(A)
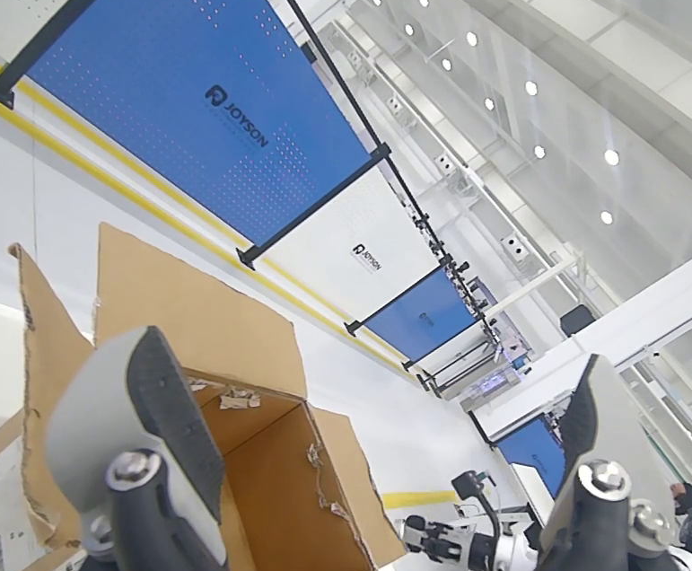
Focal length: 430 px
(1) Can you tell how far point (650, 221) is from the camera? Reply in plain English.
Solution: Looking through the camera, point (650, 221) is about 7.8 m away.
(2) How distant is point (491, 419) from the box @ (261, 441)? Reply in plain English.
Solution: The real-world distance between the box @ (261, 441) and point (491, 419) is approximately 7.0 m.
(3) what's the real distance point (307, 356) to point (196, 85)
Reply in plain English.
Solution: Taking depth into account, point (307, 356) and point (196, 85) are 1.7 m apart.
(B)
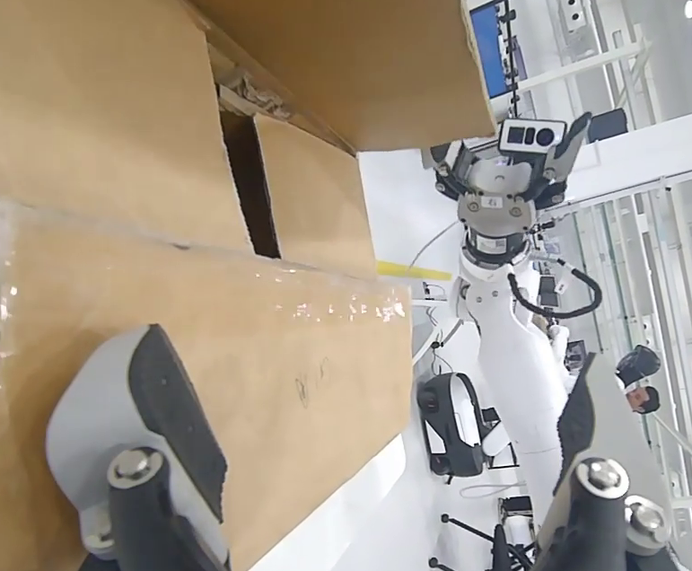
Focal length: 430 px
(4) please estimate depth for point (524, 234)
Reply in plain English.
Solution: The camera sees point (524, 234) at a depth of 0.4 m.
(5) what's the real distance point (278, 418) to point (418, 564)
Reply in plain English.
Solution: Point (418, 564) lies at a distance from point (278, 418) of about 2.6 m.
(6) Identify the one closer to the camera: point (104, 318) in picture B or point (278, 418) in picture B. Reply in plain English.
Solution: Of point (104, 318) in picture B and point (278, 418) in picture B, the shallower in depth is point (104, 318) in picture B.
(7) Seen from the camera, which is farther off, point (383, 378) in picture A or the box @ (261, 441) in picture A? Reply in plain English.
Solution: Of point (383, 378) in picture A and the box @ (261, 441) in picture A, the more distant from the viewpoint is point (383, 378) in picture A.
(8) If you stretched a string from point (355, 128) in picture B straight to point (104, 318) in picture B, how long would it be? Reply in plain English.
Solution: Measured in 3D, the distance from point (355, 128) in picture B to point (104, 318) in picture B is 0.3 m.
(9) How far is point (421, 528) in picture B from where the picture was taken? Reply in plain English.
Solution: The distance from the camera to point (421, 528) in picture B is 2.4 m.
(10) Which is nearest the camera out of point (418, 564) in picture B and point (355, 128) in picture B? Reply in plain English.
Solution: Measured from the camera, the closer of point (418, 564) in picture B and point (355, 128) in picture B is point (355, 128) in picture B.
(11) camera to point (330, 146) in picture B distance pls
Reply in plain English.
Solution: In camera coordinates, point (330, 146) in picture B has a depth of 0.4 m.
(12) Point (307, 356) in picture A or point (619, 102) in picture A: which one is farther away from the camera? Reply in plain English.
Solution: Out of point (307, 356) in picture A and point (619, 102) in picture A, the one further from the camera is point (619, 102) in picture A.
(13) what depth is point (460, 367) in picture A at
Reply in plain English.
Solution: Along the camera's viewing axis, point (460, 367) in picture A is 5.9 m out.
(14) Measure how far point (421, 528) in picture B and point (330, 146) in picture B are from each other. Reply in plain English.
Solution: The straight-line distance between point (421, 528) in picture B and point (330, 146) in picture B is 2.6 m.
